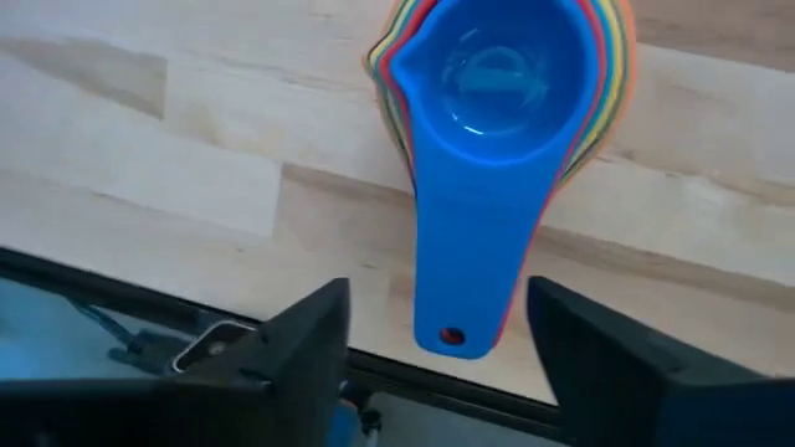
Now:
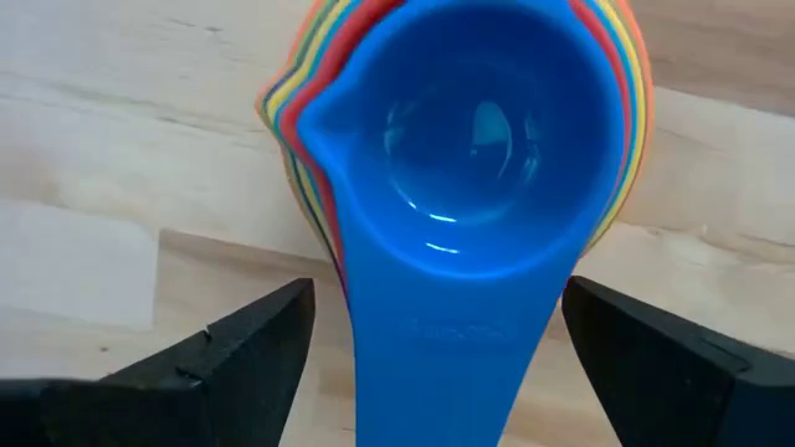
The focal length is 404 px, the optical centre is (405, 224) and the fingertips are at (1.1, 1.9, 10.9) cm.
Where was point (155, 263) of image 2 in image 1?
[277, 187]
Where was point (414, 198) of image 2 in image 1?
[459, 116]
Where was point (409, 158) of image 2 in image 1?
[459, 90]
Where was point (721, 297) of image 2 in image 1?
[729, 232]
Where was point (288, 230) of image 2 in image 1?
[375, 164]
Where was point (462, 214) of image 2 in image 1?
[490, 129]
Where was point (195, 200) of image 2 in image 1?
[308, 141]
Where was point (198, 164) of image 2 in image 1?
[311, 114]
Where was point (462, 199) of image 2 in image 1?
[493, 118]
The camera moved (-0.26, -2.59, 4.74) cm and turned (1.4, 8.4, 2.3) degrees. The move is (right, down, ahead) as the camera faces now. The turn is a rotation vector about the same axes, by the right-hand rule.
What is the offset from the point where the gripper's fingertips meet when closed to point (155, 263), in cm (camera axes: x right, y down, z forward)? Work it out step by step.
In image 1: (277, 187)
Lens distortion: small
Corrected for the turn = (277, 187) rotated by (-1.4, -8.4, -2.3) degrees = (207, 202)
Shift in y = 202 - 263 = -61 px
Pixels from centre = 202 - 224 = -22 px
Depth = (focal length · move down - pixels from centre · move ahead) / shift = (404 · (-2.59) - (-22) · 4.74) / (-61) = (-1046.36 - (-104.28)) / (-61) = -942.08 / (-61) = 15.4 cm
Right of the camera = (x - centre x) · depth / focal length = (155 - 405) · 15.4 / 404 = -9.5 cm
Down from the camera = (y - centre y) · depth / focal length = (263 - 224) · 15.4 / 404 = 1.5 cm
From the fingertips = (right, down, depth) - fingertips = (-9.5, 1.5, 15.4) - (1.1, 1.9, 10.9) = (-10.6, -0.4, 4.5) cm
Between the fingers? no
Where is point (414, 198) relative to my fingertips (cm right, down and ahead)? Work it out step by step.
In image 1: (459, 116)
Lens distortion: small
Corrected for the turn = (459, 116) rotated by (-1.4, -8.4, -2.3) degrees = (395, 126)
Shift in y = 126 - 198 = -72 px
Pixels from centre = 126 - 224 = -98 px
Depth = (focal length · move down - pixels from centre · move ahead) / shift = (404 · (-2.59) - (-98) · 4.74) / (-72) = (-1046.36 - (-464.52)) / (-72) = -581.84 / (-72) = 8.1 cm
Right of the camera = (x - centre x) · depth / focal length = (414 - 405) · 8.1 / 404 = 0.2 cm
Down from the camera = (y - centre y) · depth / focal length = (198 - 224) · 8.1 / 404 = -0.5 cm
From the fingertips = (right, down, depth) - fingertips = (0.2, -0.5, 8.1) - (1.1, 1.9, 10.9) = (-0.9, -2.4, -2.8) cm
Between the fingers? no
